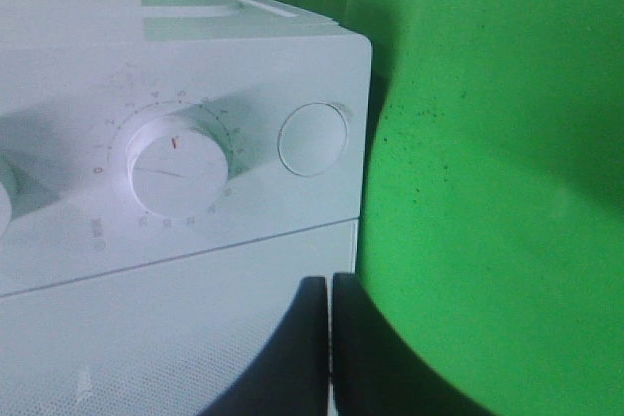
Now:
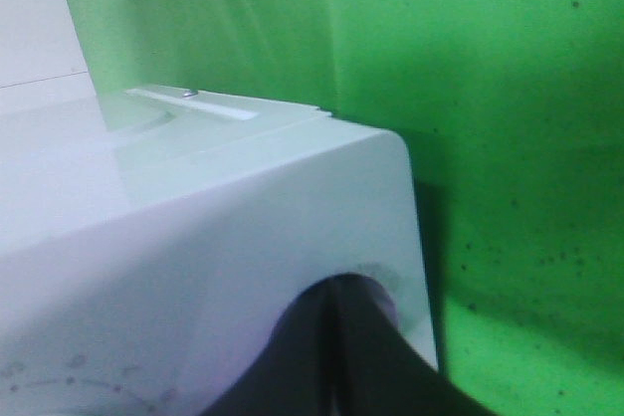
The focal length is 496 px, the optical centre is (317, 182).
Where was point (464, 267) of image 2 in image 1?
[387, 119]
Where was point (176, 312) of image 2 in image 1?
[251, 91]
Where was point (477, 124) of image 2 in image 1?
[408, 43]
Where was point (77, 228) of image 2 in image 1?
[221, 41]
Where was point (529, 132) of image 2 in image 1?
[427, 50]
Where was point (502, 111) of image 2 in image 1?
[419, 38]
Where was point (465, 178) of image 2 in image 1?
[397, 71]
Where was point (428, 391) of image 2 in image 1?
on the gripper
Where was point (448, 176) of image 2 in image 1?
[390, 70]
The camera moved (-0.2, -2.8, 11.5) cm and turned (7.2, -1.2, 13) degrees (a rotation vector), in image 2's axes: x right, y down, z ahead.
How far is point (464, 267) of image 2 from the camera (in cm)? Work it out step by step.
In image 1: (387, 119)
Lens distortion: small
Corrected for the turn = (387, 119) rotated by (-7.2, 1.2, -13) degrees = (388, 166)
Parallax in y = 166 - 267 = -101 px
Pixels from centre = 166 - 182 = -16 px
Depth = (focal length * move down - pixels from centre * move ahead) / parallax = (496 * (-2.8) - (-16) * 11.5) / (-101) = (-1388.8 - (-184)) / (-101) = -1204.8 / (-101) = 11.9 cm
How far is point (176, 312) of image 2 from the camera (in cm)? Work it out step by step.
In image 1: (251, 91)
Lens distortion: small
Corrected for the turn = (251, 91) rotated by (-7.2, 1.2, -13) degrees = (251, 170)
Parallax in y = 170 - 312 = -142 px
Pixels from centre = 170 - 182 = -12 px
Depth = (focal length * move down - pixels from centre * move ahead) / parallax = (496 * (-2.8) - (-12) * 11.5) / (-142) = (-1388.8 - (-138)) / (-142) = -1250.8 / (-142) = 8.8 cm
